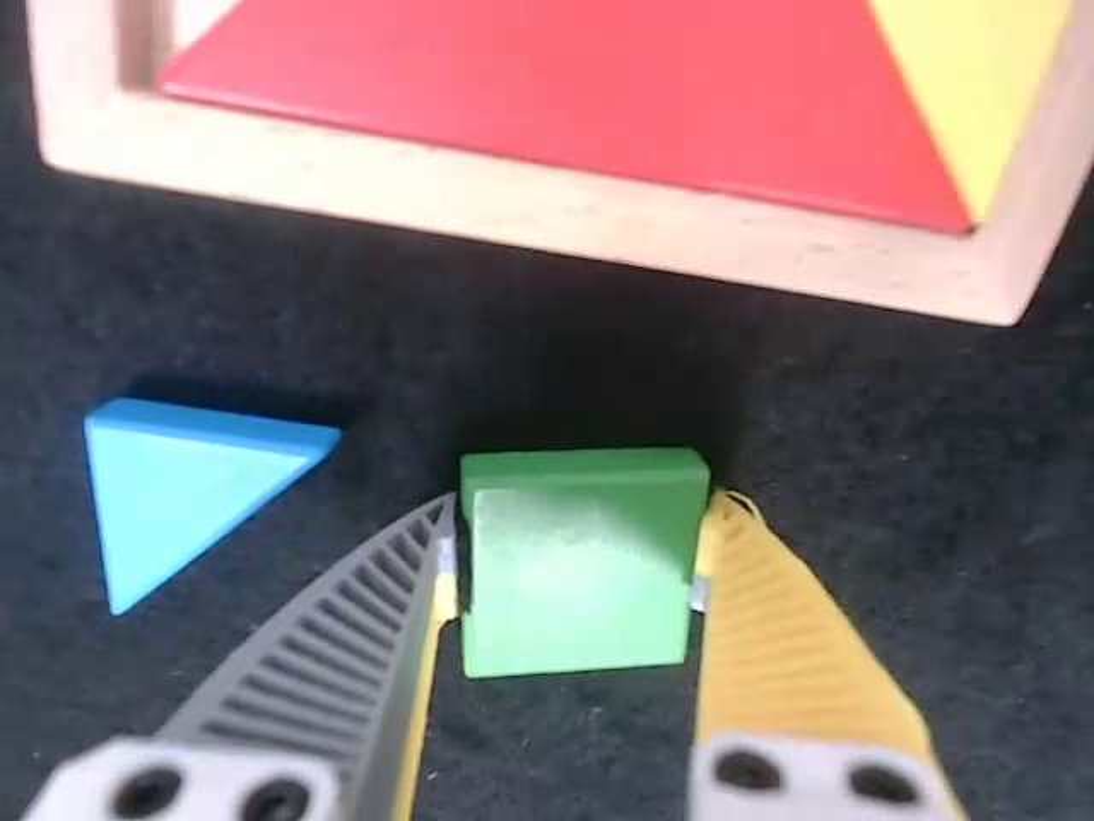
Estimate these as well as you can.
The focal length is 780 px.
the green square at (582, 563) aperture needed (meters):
0.033
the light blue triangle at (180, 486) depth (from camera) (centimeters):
10.9
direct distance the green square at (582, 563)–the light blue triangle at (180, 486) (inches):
2.3
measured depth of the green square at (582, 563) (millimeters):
115
